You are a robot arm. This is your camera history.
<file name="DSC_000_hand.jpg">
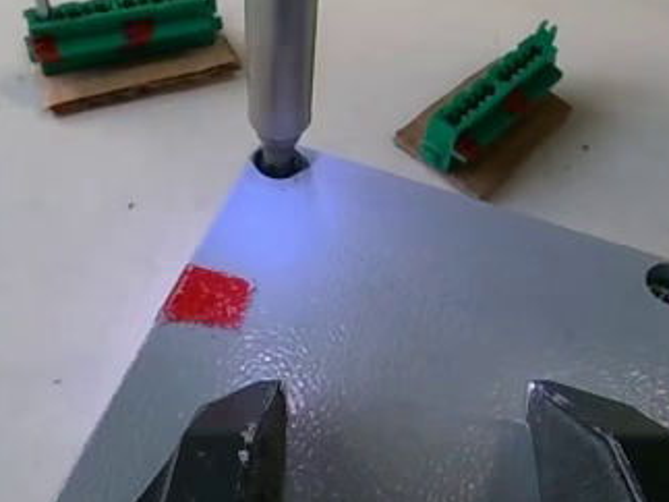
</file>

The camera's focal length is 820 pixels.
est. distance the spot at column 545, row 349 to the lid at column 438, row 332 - 1.5 centimeters.
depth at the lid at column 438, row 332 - 11.5 centimeters.
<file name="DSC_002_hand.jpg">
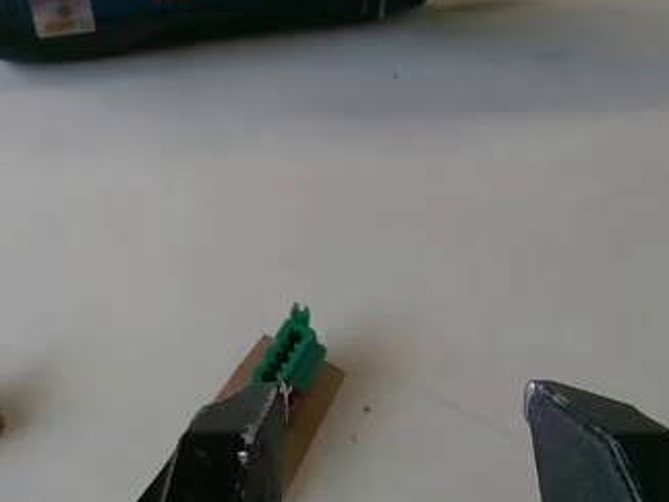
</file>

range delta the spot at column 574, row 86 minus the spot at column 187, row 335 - 9.7 centimeters.
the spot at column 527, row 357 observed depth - 22.9 centimeters.
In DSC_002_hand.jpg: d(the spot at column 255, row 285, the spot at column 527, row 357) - 8.1 centimeters.
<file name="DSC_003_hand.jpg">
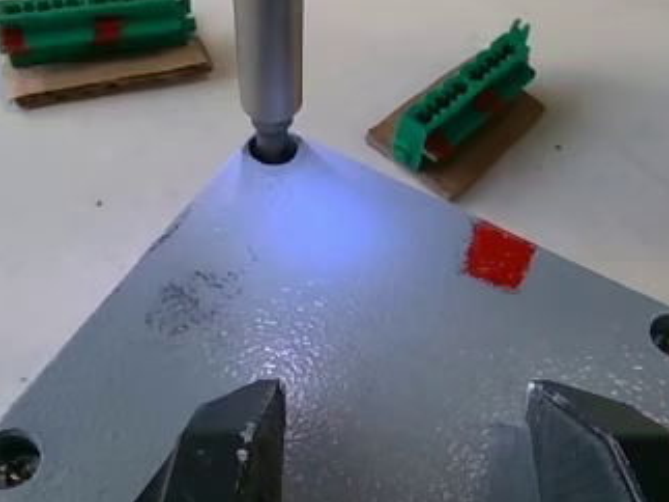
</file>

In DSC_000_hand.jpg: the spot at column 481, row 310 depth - 11.8 centimeters.
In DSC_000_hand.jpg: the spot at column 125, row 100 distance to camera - 21.5 centimeters.
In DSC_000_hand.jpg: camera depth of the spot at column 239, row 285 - 11.6 centimeters.
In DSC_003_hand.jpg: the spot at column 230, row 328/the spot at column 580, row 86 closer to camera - The spot at column 230, row 328.
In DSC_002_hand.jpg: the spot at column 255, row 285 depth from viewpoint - 24.2 centimeters.
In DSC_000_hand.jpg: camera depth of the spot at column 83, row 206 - 19.3 centimeters.
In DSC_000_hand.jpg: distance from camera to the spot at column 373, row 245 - 12.3 centimeters.
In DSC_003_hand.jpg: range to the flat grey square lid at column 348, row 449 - 10.3 centimeters.
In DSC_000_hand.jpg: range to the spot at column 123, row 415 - 10.3 centimeters.
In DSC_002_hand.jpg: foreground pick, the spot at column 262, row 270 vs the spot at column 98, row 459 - The spot at column 98, row 459.
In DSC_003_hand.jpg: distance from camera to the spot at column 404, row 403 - 10.7 centimeters.
